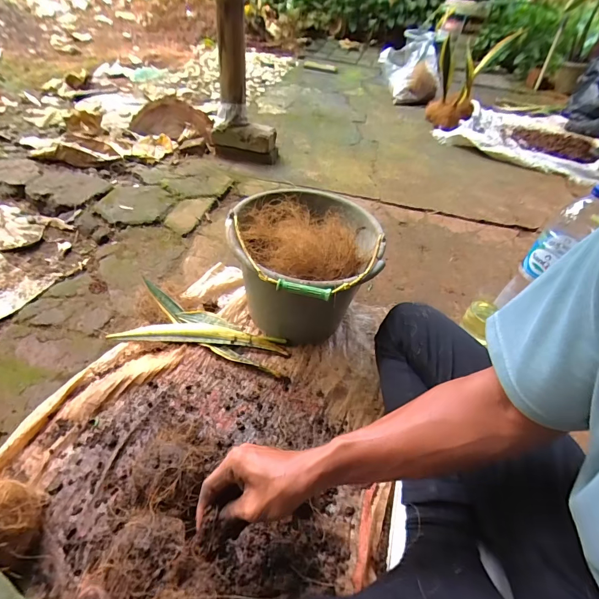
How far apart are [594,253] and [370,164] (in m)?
1.272

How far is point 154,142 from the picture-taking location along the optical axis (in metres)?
1.361

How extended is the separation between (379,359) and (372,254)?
0.172m

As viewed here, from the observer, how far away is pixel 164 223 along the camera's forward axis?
972mm

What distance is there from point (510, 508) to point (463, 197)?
3.608ft

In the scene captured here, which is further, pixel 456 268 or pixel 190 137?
pixel 190 137

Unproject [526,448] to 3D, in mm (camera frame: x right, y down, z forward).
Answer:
(208, 137, 334)

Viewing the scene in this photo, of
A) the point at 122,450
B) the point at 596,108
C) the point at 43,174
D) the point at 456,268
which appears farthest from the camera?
the point at 596,108

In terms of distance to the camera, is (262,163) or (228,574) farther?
(262,163)

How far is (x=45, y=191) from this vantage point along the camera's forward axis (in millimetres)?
1017

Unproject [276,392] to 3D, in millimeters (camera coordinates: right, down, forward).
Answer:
(-39, 157, 616)

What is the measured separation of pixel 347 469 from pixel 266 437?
22.3 cm

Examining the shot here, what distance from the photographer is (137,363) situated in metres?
0.628

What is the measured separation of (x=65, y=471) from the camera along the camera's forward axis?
0.496 meters

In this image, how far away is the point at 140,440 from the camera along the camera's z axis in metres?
0.532

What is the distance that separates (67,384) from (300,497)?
43.9cm

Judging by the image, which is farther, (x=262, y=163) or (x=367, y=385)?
(x=262, y=163)

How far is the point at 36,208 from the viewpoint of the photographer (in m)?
1.006

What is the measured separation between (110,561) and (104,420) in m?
0.216

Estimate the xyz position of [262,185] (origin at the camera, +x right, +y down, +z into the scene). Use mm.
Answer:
(-120, -374, 1196)

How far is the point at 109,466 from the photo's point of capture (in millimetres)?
504

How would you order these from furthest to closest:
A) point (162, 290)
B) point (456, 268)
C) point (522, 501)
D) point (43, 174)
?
1. point (43, 174)
2. point (456, 268)
3. point (162, 290)
4. point (522, 501)

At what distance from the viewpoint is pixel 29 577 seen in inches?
15.98
